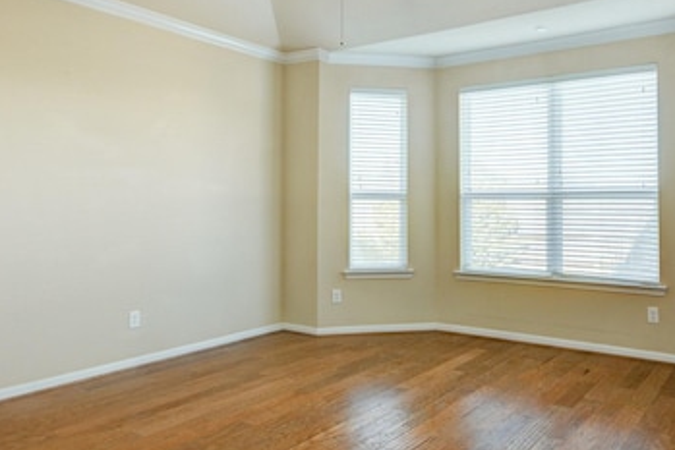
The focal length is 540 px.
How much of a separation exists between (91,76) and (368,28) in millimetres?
2169

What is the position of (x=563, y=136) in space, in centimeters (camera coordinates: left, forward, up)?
(-200, 450, 78)

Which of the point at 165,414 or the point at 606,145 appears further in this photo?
the point at 606,145

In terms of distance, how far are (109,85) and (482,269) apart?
3.47 metres

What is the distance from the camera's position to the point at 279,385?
3893mm

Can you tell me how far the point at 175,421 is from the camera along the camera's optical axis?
132 inches

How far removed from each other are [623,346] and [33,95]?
4.71 m

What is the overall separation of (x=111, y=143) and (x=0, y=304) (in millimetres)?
1279

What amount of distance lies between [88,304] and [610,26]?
452 centimetres

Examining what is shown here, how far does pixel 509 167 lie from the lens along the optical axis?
4841 millimetres

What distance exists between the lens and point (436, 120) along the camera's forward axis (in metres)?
5.27

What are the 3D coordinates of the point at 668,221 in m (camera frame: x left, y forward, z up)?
(-2.61, 3.94, 0.03)

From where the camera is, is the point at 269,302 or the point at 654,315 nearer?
the point at 654,315

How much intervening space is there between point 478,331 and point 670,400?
6.47 feet

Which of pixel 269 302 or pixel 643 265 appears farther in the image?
pixel 269 302

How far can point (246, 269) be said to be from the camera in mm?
5243

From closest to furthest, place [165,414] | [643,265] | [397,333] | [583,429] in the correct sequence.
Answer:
[583,429] < [165,414] < [643,265] < [397,333]

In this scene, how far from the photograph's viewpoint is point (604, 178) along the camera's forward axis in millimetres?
4275

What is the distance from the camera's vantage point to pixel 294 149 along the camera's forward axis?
538 cm

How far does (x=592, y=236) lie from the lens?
172 inches

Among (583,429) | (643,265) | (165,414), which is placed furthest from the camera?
(643,265)

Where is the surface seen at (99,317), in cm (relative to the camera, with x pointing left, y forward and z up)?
(168, 428, -66)

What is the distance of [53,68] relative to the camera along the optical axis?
395 cm
